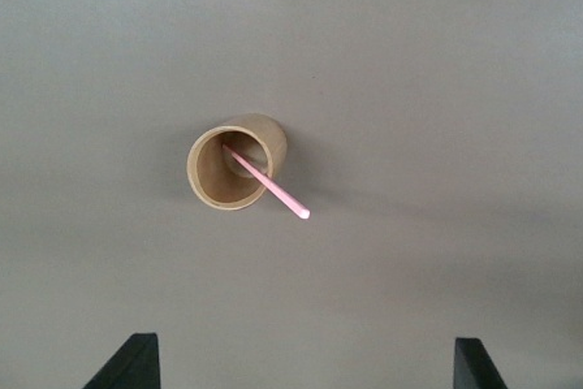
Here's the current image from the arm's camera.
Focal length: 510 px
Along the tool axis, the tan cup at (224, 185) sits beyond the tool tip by 37.7cm.
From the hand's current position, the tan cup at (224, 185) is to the left.
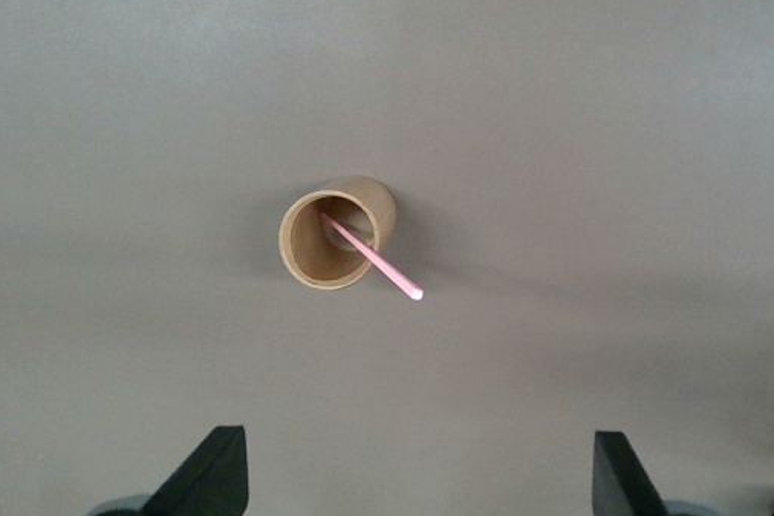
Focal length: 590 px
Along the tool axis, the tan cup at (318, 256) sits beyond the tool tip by 37.7cm.
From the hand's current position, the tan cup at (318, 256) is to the left.
